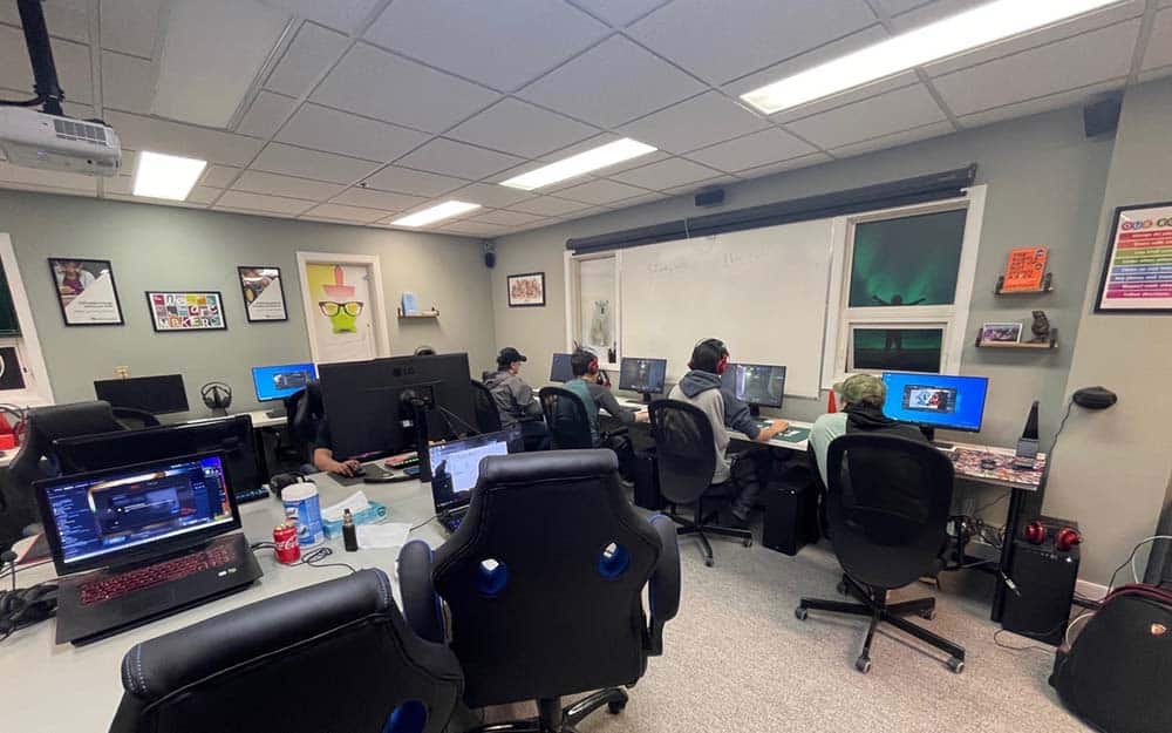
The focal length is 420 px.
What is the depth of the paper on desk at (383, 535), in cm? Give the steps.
Opposite edges: (356, 536), (409, 534)
Real span ≈ 18.4 cm
Apparent span = √((409 - 356)² + (536 - 534)²) = 53 px
Depth = focal length × real span / apparent span = 420 × 18.4 / 53 = 145.8 cm
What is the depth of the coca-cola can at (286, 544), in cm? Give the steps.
Opposite edges: (282, 523), (290, 565)
Real span ≈ 13.5 cm
Apparent span = √((290 - 282)² + (565 - 523)²) = 43 px
Depth = focal length × real span / apparent span = 420 × 13.5 / 43 = 131.9 cm
